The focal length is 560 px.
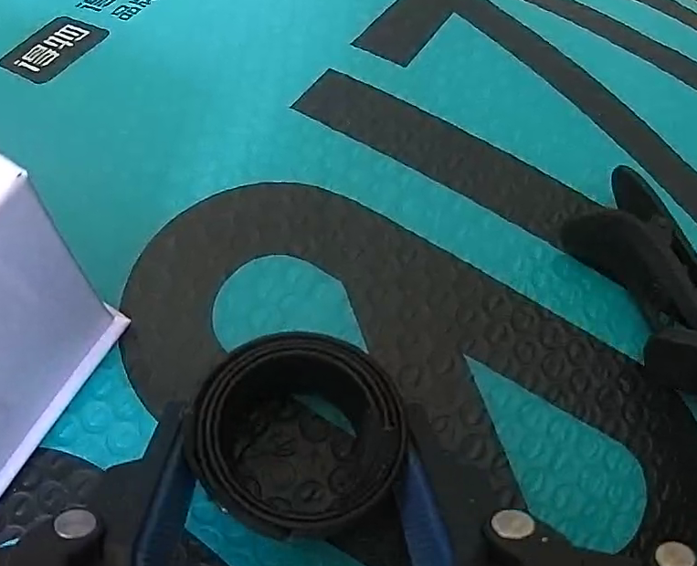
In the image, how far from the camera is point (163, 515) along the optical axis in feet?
0.270

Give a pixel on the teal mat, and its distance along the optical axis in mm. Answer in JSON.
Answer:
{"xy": [212, 60], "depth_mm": 190}

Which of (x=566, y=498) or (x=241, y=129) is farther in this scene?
(x=241, y=129)

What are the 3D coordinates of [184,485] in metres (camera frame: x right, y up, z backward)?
(-0.030, -0.038, -0.097)

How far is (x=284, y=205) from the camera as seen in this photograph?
159mm

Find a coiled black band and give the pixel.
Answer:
(299, 439)

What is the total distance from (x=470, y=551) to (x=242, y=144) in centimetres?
13.6

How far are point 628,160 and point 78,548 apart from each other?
0.196 meters

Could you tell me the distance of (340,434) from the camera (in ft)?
0.409

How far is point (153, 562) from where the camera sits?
0.243 feet

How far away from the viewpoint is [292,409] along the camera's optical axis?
12.7 cm

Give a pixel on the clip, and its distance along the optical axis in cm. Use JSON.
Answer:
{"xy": [660, 261], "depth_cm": 13.5}

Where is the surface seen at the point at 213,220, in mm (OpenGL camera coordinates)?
(-38, 18, -155)

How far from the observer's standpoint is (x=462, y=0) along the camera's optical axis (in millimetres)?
220

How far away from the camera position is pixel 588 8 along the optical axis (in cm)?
23.0

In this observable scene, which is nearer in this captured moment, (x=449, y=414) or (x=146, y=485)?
(x=146, y=485)

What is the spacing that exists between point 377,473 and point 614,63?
0.199 m

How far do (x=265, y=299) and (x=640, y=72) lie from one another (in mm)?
187

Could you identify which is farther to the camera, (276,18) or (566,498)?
(276,18)

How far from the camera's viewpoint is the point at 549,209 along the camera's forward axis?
16.5 centimetres
